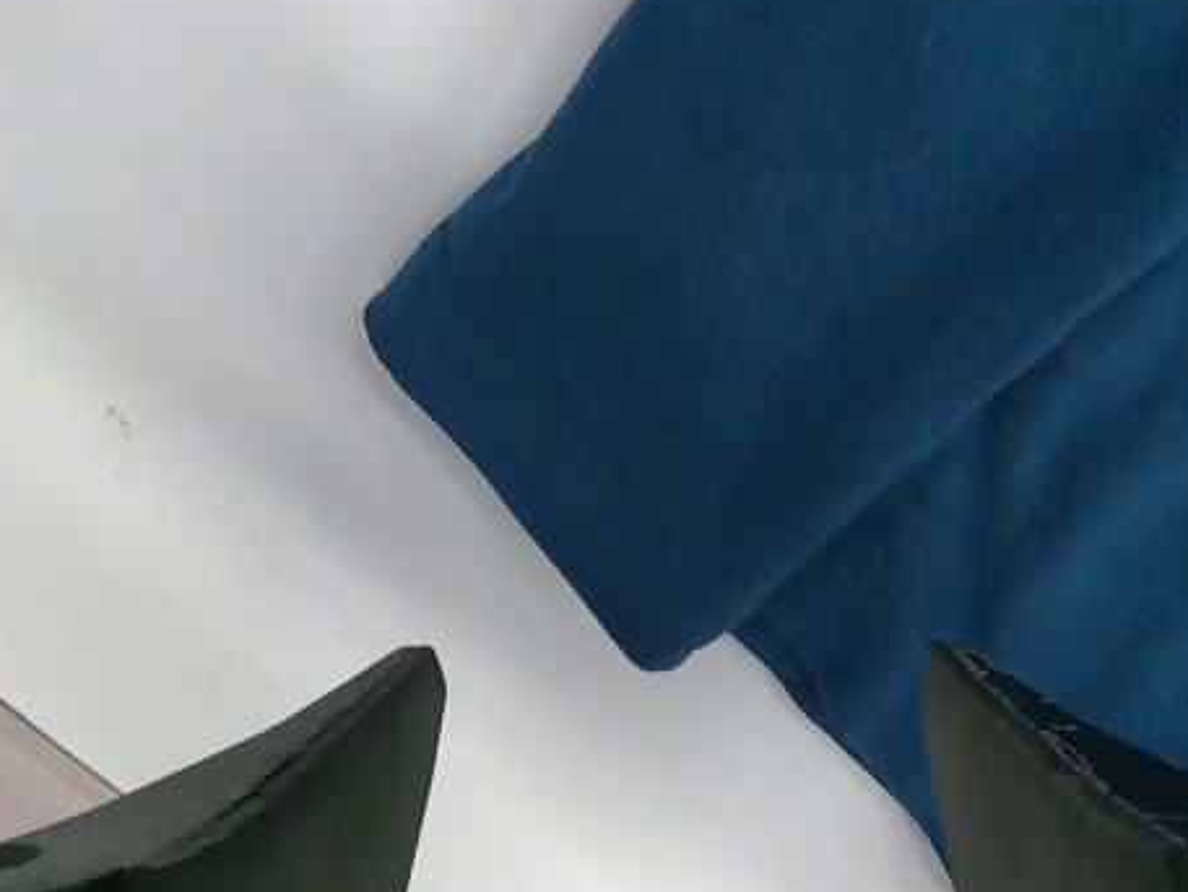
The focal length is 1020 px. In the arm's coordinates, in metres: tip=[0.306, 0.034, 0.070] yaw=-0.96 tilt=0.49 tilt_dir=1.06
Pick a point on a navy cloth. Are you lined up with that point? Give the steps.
Navy cloth: at (1020, 292)
Spot straight below the gripper: (738, 541)
Error right in the image ~ 0.045 m
Error up in the image ~ 0.048 m
Image right, in the arm's axes = (cos(yaw), sin(yaw)) = (cos(-0.96), sin(-0.96)) = (0.574, -0.819)
Image up, in the arm's axes = (-sin(yaw), cos(yaw)) = (0.819, 0.574)
Move = error right * image right + error up * image up = 0.045 * (0.574, -0.819) + 0.048 * (0.819, 0.574) = (0.065, -0.009) m
Goal = tip + move = (0.306, 0.034) + (0.065, -0.009) = (0.371, 0.025) m
Distance to move = sqrt(0.065**2 + (-0.009)**2) = 0.066 m
Lined up (within 0.02 m)? 0.066 >= 0.02, so no
